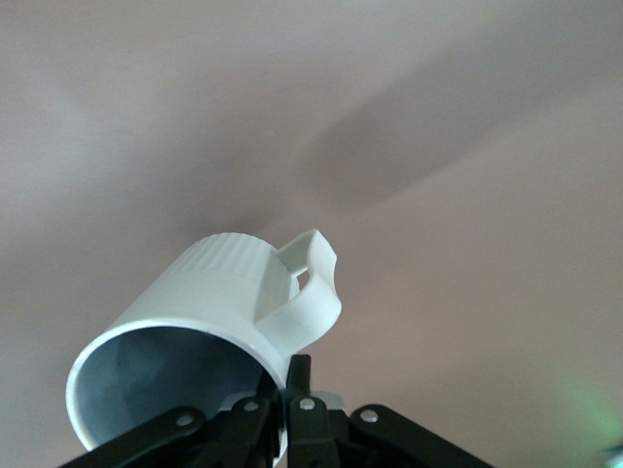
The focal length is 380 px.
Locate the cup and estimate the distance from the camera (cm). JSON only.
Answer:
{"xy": [209, 312], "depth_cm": 13.3}

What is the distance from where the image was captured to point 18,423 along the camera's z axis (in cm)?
44.5

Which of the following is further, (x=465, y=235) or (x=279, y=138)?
(x=465, y=235)

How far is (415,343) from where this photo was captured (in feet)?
1.35

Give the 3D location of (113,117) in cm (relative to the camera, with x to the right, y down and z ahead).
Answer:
(-16.1, -9.5, 30.1)

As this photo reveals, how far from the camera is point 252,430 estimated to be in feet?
0.34

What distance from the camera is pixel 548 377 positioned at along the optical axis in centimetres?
44.0

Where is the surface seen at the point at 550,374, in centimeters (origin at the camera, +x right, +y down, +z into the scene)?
(27.8, 16.4, 43.9)

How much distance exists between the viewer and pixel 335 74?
0.29 metres

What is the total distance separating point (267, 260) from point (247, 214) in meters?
0.16

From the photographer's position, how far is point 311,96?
11.69 inches

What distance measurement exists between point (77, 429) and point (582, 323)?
1.528ft

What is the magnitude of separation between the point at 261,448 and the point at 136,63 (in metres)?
0.29

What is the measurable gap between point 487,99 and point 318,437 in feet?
0.96

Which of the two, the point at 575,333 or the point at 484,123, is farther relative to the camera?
the point at 575,333

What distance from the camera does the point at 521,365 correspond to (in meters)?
0.43

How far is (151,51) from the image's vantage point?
0.922ft

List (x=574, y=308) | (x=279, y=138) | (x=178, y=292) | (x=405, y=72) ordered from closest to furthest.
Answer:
(x=178, y=292) → (x=405, y=72) → (x=279, y=138) → (x=574, y=308)
